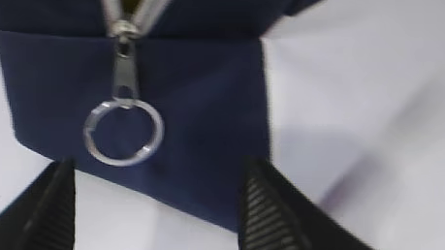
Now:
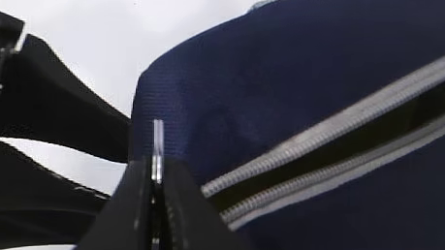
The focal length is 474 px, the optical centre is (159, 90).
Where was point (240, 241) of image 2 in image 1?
on the gripper
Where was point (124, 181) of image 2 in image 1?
on the gripper
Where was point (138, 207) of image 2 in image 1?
on the gripper
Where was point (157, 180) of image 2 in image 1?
on the gripper
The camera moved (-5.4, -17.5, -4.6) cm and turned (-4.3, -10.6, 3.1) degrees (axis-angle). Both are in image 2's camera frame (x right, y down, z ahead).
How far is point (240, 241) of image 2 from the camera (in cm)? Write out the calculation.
In image 1: it moves with the camera, so can't triangulate
Estimated depth ≈ 8.2 cm
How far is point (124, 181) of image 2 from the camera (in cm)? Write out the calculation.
In image 1: it moves with the camera, so can't triangulate
Estimated depth ≈ 10.2 cm
